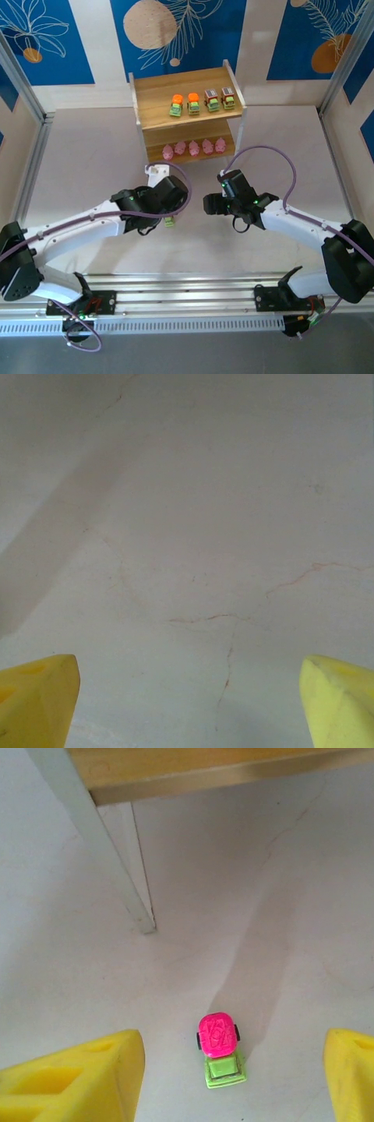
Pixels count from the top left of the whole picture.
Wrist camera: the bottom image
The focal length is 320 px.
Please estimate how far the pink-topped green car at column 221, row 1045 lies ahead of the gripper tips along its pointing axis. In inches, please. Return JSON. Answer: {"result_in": 3.6}
